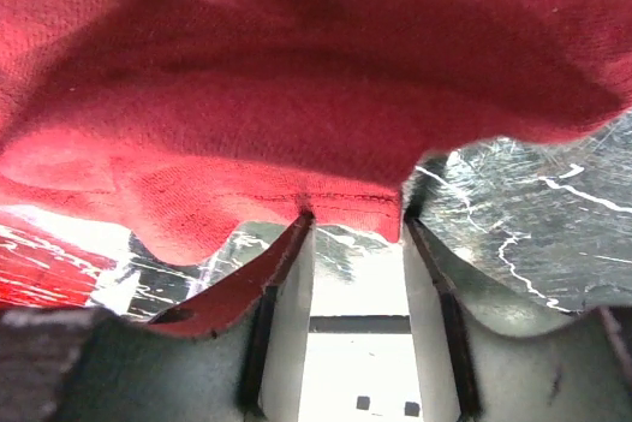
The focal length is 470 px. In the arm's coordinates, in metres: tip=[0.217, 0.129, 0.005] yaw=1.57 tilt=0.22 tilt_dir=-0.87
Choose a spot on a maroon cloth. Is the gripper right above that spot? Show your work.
Maroon cloth: at (213, 52)
Where the gripper would land: (358, 225)
Error right in the picture: about -0.021 m
Error up in the picture: about 0.081 m
Picture right, in the arm's axes = (cos(yaw), sin(yaw)) = (cos(1.57), sin(1.57)) = (0.001, 1.000)
Picture up, in the arm's axes = (-sin(yaw), cos(yaw)) = (-1.000, 0.001)
Move = error right * picture right + error up * picture up = -0.021 * (0.001, 1.000) + 0.081 * (-1.000, 0.001) = (-0.081, -0.021) m
New position = tip + move = (0.217, 0.129) + (-0.081, -0.021) = (0.136, 0.108) m
Distance to move = sqrt((-0.081)^2 + (-0.021)^2) = 0.084 m
Lined up (within 0.02 m)? 0.084 >= 0.02, so no
